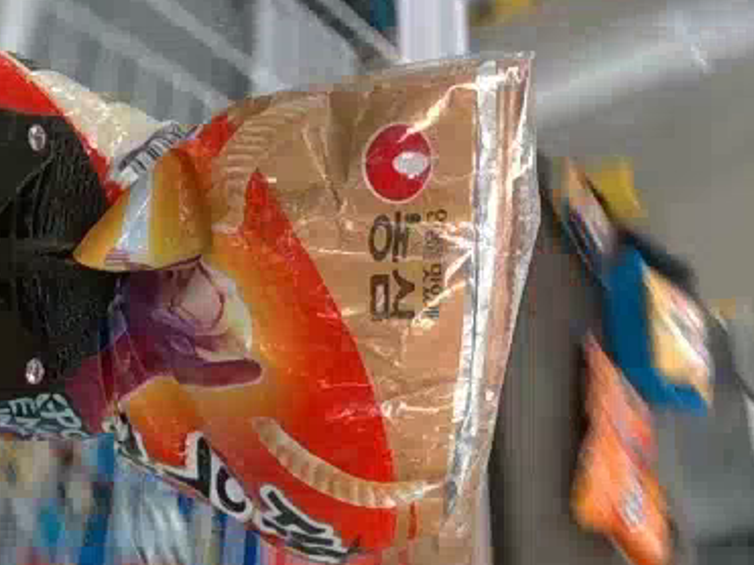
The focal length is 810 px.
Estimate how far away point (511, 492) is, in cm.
102.1
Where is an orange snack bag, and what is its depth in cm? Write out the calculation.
Location: (620, 503)
Opposite edges: (591, 337), (628, 562)
Size in the image = sqrt((628 - 591)**2 + (562 - 337)**2) = 228 px
Real size ~ 34.7 cm
Depth = focal length * real size / size in the image = 810 * 34.7 / 228 = 123.3 cm
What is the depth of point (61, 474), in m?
0.441
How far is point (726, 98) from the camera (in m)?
1.525
